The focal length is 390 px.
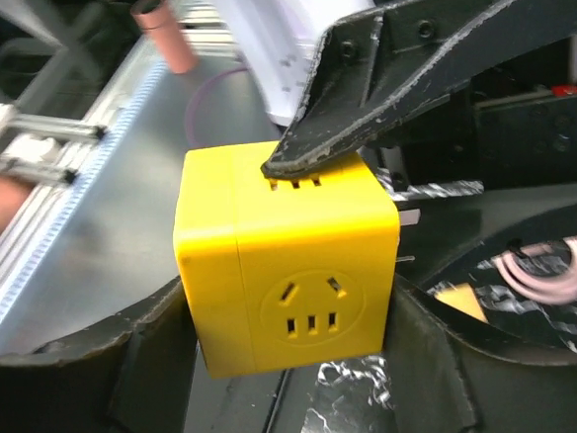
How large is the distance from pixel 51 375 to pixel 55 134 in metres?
0.89

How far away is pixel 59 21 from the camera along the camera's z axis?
2243mm

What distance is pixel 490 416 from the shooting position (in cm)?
5.9

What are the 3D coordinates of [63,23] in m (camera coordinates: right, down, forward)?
(-1.304, -1.120, 2.263)

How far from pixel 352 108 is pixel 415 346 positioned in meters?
0.07

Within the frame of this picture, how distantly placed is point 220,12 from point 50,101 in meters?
2.24

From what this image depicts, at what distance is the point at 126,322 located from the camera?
91 millimetres

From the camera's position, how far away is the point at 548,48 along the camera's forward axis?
0.15m

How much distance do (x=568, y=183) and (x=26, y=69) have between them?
2865 mm

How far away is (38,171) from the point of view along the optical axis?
743mm

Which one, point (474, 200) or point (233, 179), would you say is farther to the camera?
point (474, 200)

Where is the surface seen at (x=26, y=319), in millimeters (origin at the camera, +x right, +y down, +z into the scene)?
(-409, 161, 600)

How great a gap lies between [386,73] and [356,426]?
1.317ft

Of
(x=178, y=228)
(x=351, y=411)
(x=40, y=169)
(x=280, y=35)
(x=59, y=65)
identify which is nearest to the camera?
(x=178, y=228)

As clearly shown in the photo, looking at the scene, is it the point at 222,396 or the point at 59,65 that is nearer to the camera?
the point at 222,396

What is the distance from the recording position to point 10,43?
7.916ft

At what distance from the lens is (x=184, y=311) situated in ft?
0.38

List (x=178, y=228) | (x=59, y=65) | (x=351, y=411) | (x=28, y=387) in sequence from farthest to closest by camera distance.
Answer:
(x=59, y=65), (x=351, y=411), (x=178, y=228), (x=28, y=387)

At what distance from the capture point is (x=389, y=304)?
0.12 meters

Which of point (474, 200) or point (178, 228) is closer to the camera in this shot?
point (178, 228)

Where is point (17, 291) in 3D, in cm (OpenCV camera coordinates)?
(-44.6, 12.3, 63.3)

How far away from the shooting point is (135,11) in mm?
733

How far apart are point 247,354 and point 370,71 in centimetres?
10.3
